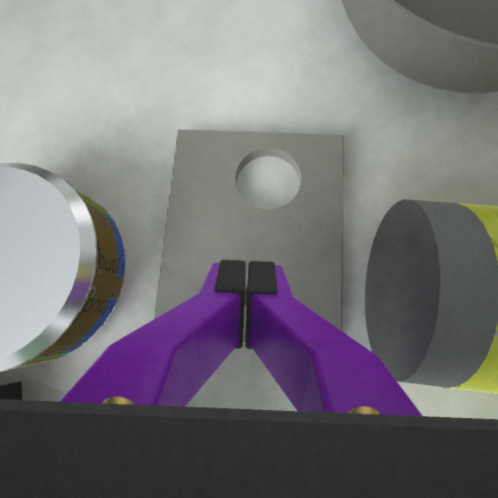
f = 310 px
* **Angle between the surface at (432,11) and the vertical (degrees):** 90
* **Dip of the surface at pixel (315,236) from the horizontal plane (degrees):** 0
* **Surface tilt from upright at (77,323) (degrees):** 0
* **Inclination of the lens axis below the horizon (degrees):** 78
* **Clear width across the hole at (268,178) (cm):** 3
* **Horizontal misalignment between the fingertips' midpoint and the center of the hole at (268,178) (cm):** 6
